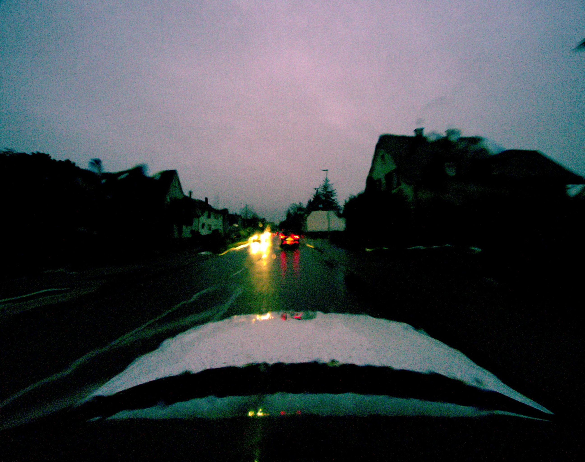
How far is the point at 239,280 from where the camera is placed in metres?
7.02

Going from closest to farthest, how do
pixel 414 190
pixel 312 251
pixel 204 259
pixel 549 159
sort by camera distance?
pixel 204 259 → pixel 414 190 → pixel 549 159 → pixel 312 251

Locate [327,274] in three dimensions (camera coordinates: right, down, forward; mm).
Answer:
(1107, 1578, 7771)

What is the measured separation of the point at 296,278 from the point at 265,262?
4.25m

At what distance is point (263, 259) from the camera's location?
12584 millimetres

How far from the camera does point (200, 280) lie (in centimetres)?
748

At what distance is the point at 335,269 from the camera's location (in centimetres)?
856

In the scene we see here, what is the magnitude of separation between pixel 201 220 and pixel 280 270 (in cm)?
4420

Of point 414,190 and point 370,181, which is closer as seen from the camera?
point 414,190

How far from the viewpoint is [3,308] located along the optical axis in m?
4.82

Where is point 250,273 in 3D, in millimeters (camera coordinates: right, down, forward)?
(-1722, 1616, 8138)

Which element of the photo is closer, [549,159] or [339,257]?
[339,257]

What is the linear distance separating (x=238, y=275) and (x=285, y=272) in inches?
67.3

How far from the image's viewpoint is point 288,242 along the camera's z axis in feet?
63.1

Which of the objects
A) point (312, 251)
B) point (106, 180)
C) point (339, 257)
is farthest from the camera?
point (312, 251)

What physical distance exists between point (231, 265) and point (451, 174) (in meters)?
17.6

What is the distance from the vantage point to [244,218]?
6909cm

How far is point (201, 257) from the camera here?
15.2 metres

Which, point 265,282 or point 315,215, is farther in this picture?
point 315,215

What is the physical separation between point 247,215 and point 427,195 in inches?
2302

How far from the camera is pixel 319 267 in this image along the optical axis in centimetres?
914

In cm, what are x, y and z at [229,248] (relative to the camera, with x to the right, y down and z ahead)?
(-642, 183, 2102)

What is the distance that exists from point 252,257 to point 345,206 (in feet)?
26.0
